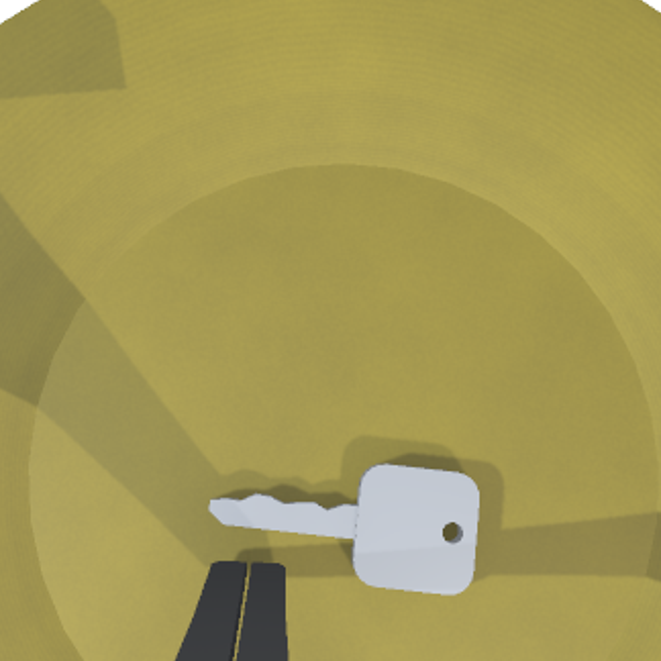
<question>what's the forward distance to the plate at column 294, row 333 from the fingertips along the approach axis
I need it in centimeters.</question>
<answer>~2.2 cm.</answer>
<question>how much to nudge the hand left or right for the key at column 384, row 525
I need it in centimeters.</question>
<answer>Right by 2.6 cm.</answer>
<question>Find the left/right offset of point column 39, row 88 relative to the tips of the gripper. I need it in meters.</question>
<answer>Left by 0.042 m.</answer>
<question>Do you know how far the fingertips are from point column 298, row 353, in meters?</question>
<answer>~0.043 m.</answer>
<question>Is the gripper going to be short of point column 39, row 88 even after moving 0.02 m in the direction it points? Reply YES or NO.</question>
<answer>YES.</answer>
